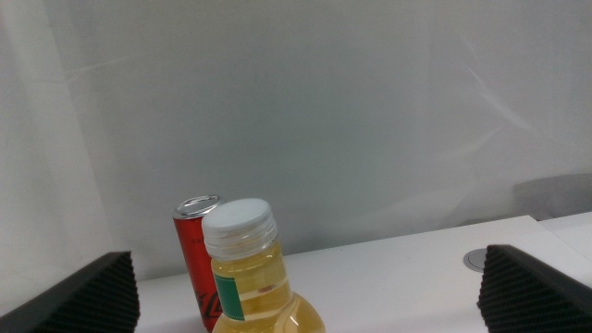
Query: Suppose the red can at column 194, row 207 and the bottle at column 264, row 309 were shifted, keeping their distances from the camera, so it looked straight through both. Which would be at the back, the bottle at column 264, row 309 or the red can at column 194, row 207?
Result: The red can
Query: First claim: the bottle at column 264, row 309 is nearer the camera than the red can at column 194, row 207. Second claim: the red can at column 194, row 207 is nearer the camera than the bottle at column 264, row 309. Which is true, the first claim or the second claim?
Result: The first claim
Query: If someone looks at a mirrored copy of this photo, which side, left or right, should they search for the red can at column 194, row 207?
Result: Right
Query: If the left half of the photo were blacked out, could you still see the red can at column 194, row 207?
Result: No
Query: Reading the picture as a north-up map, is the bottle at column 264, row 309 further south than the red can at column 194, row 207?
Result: Yes
